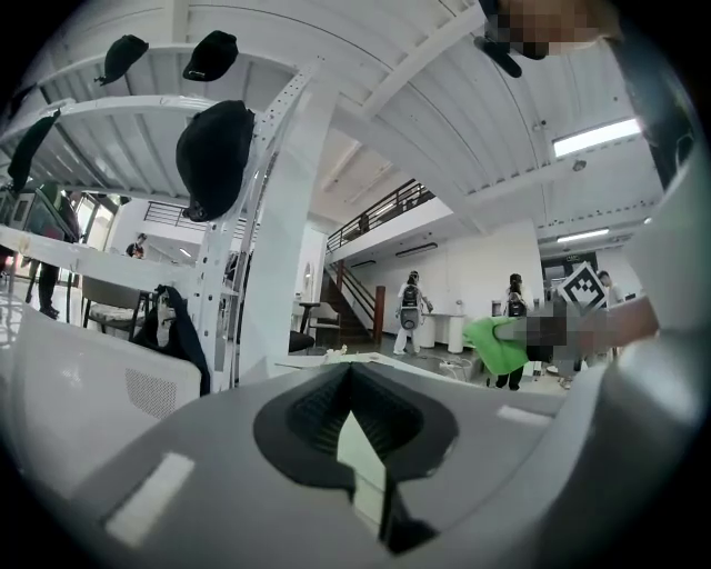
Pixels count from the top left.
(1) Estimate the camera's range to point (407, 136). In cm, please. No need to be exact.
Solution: about 146 centimetres
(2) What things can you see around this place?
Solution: There are black caps, white metal shelves, chairs, a staircase, a green cloth and several people.
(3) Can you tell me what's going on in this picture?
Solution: It's a wide, fisheye view of a bright white indoor space where someone holds a green cloth near a white surface, with shelving on the left and people standing in the background.
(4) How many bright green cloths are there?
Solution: Just one.
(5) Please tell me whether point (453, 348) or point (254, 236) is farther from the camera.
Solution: point (453, 348)
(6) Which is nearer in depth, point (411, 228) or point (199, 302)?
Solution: point (199, 302)
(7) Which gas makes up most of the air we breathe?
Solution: Nitrogen.
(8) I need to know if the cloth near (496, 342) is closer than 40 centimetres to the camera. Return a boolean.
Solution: true
